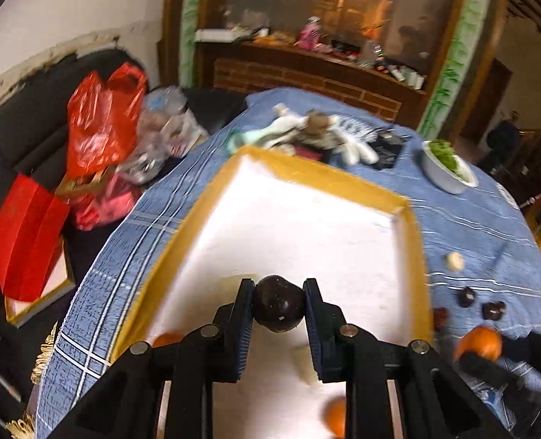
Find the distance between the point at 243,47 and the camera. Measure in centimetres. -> 93cm
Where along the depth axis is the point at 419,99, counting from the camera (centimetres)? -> 89cm
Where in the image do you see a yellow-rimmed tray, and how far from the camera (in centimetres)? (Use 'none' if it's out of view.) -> 415,234, 24cm
